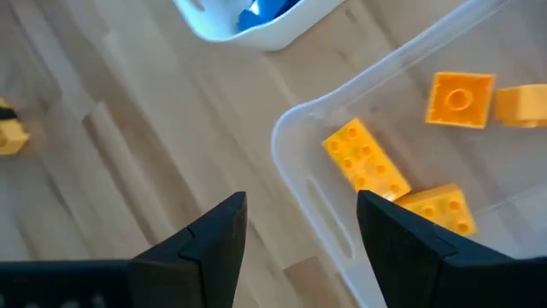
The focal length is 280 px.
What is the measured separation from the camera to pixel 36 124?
342 mm

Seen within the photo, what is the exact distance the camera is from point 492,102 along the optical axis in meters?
0.188

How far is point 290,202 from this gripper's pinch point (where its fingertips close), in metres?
0.145

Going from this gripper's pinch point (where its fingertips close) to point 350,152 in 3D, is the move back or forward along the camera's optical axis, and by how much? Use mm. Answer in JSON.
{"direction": "forward", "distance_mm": 90}

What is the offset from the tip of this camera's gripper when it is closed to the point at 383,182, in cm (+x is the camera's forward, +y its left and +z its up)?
(8.6, -6.4, -0.1)

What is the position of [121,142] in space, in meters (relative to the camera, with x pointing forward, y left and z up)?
(0.303, 0.172, 0.014)

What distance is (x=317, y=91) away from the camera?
230 millimetres

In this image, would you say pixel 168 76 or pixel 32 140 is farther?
pixel 32 140

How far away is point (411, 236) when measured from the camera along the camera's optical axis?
7.0cm

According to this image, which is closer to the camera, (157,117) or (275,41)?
(275,41)

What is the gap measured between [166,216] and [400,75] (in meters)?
0.264

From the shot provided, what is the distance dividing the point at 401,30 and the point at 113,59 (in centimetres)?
28.0

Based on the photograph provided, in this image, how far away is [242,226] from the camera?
0.094 meters

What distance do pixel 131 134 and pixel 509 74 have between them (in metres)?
0.336

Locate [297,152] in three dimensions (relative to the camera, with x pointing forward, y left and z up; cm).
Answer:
(24.3, -1.7, 0.2)

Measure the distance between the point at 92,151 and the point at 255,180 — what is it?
206mm

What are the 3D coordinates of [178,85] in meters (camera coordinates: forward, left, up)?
(0.271, 0.098, 0.068)

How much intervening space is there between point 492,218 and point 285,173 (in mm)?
161

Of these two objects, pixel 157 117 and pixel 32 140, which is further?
pixel 32 140

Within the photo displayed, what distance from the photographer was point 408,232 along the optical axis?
7.1cm

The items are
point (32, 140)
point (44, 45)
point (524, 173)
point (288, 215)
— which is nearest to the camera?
point (524, 173)

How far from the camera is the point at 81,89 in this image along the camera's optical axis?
0.311m

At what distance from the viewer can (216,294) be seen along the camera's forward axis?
7.0cm

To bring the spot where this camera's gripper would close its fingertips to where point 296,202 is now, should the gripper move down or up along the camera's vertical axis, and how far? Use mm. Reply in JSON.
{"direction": "down", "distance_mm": 24}

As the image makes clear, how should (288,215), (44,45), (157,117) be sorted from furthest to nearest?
(44,45)
(157,117)
(288,215)

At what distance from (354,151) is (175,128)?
0.178 meters

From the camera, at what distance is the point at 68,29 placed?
0.304m
